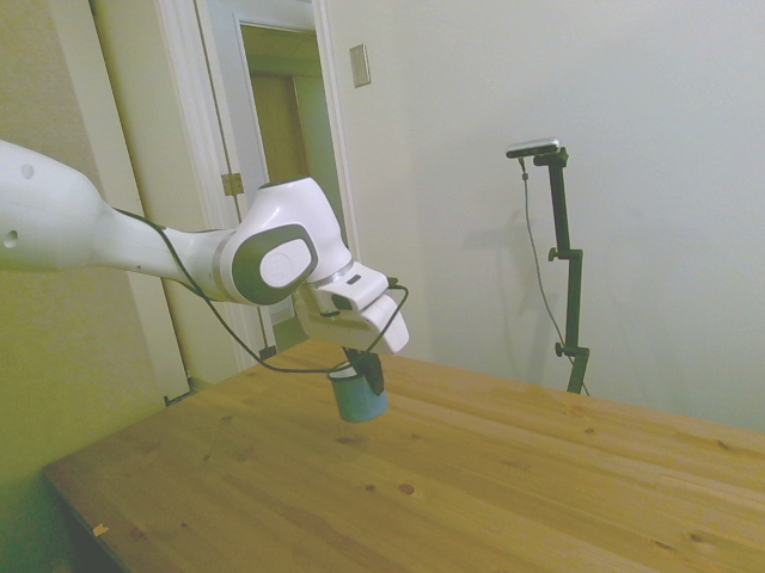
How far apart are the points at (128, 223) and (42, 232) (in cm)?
14.7
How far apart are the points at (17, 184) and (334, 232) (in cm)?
32.6
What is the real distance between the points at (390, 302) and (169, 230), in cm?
29.0
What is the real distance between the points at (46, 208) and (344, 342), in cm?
40.0
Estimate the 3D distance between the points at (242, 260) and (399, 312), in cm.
21.4
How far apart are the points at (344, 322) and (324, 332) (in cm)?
6.2
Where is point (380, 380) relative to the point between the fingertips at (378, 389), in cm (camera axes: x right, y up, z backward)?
0.4, 1.7, 1.2
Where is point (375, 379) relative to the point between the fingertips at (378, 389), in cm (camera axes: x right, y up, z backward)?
-0.3, 2.1, 2.2
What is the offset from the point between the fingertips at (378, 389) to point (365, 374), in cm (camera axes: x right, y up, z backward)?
-2.0, 2.9, 2.3
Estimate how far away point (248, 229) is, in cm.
54.9
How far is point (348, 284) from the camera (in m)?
0.615
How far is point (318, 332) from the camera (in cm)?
72.4
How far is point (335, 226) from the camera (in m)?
0.611
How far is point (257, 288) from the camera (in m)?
0.534
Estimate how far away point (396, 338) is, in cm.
61.7
